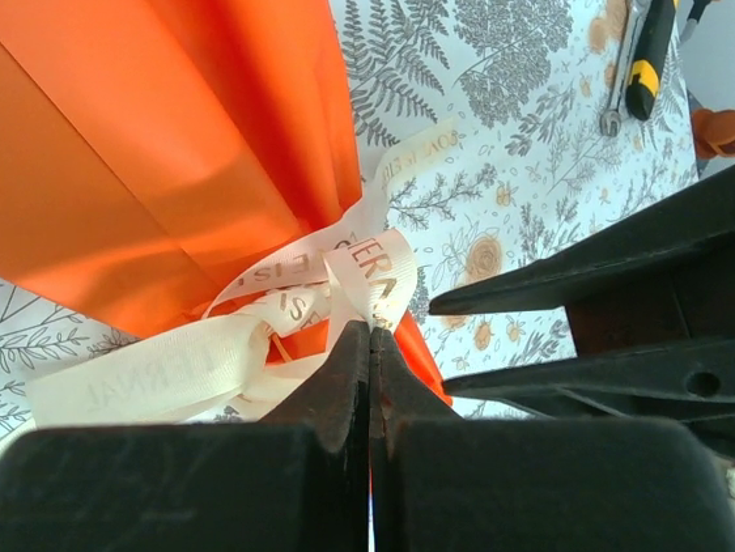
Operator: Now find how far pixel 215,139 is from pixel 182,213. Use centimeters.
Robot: That's roughly 2.8 cm.
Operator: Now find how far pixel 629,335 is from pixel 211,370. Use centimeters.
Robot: That's roughly 16.2 cm.
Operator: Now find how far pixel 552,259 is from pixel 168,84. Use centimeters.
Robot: That's roughly 14.0 cm.
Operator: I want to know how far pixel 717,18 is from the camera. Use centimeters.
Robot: It's roughly 56.9 cm from the lens.
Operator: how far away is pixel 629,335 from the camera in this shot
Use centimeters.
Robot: Its depth is about 20.2 cm.
